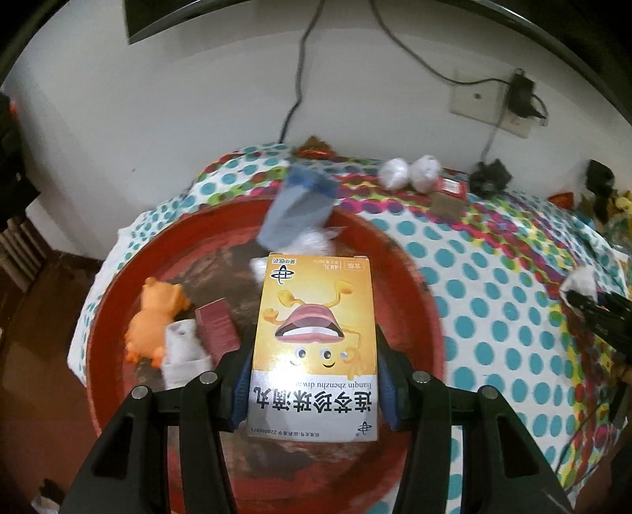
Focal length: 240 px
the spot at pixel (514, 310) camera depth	203 millimeters.
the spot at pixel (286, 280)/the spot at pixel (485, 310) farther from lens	The spot at pixel (485, 310).
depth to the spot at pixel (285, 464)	137 millimeters.
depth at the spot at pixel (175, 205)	531 millimeters.
